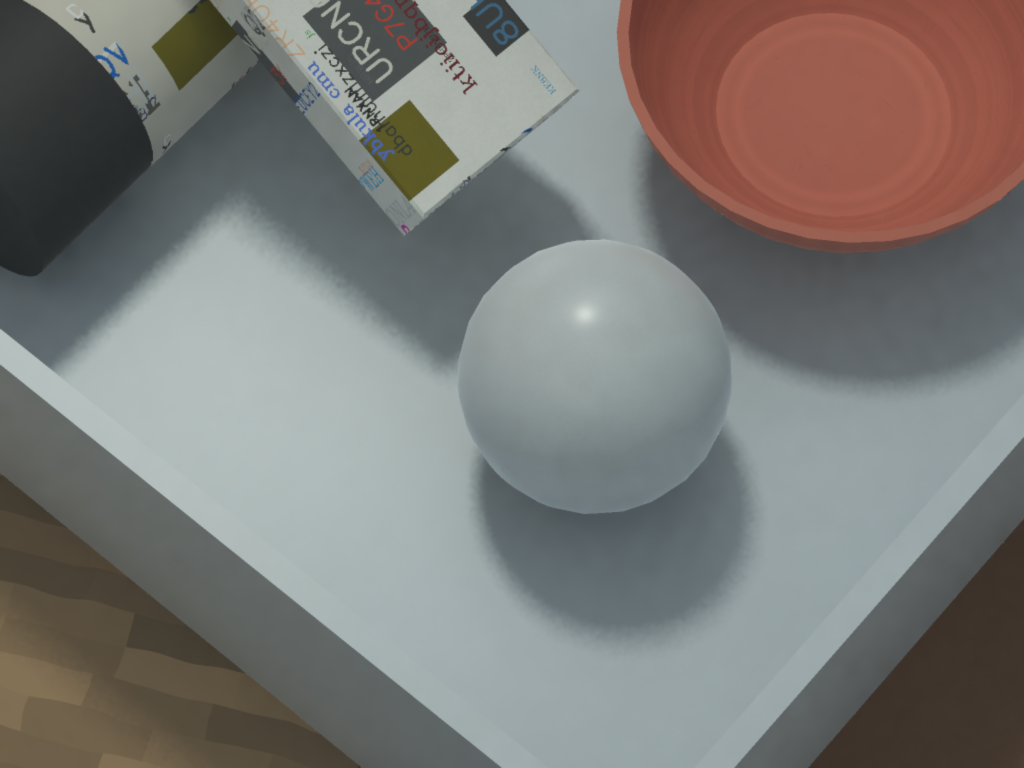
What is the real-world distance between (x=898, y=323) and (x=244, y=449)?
170 millimetres

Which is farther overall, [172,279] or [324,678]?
[172,279]

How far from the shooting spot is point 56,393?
2.852ft

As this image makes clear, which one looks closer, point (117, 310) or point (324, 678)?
point (324, 678)

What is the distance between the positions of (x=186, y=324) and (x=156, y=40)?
74 mm

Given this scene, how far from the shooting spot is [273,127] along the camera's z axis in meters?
0.984

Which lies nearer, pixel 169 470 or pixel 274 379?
pixel 169 470

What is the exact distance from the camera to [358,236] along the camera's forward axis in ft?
3.184

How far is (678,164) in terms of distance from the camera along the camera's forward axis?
0.934 meters

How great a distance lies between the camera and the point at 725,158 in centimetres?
97.6

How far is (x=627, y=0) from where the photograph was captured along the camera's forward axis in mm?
955

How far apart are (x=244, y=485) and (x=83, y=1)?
12.6 centimetres

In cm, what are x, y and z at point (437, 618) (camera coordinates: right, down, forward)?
(-1.8, 5.8, 92.4)

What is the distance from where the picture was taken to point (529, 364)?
88.7 cm

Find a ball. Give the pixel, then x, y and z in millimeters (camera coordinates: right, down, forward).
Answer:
(594,376), at (19, -2, 883)

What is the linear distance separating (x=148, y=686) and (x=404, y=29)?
17.3cm

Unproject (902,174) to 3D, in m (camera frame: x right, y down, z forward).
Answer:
(0.101, -0.054, 0.977)

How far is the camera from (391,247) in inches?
38.16
